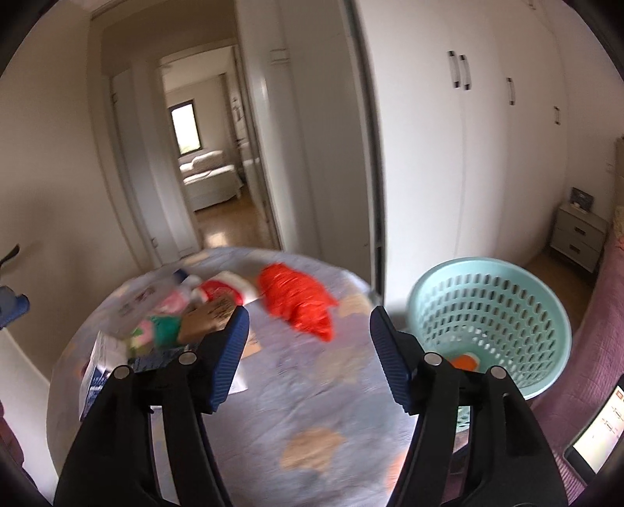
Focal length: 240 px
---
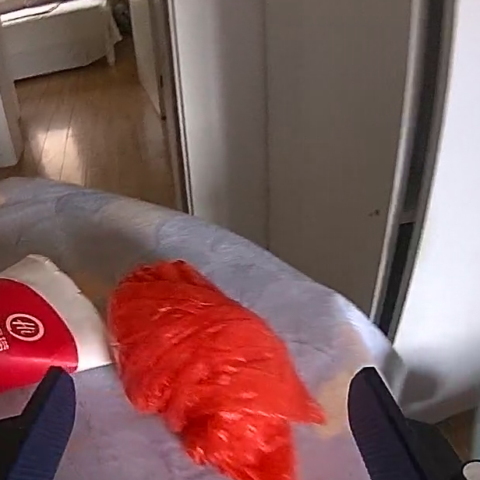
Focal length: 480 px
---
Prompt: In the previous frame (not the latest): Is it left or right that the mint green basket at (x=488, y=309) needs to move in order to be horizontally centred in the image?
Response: Left

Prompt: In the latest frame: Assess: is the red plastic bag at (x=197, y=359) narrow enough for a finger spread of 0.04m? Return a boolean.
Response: False

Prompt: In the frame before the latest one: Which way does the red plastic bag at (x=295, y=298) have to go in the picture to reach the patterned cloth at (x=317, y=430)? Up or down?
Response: Down

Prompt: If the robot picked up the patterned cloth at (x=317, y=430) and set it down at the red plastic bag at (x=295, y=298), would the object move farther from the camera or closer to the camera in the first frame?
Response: Farther

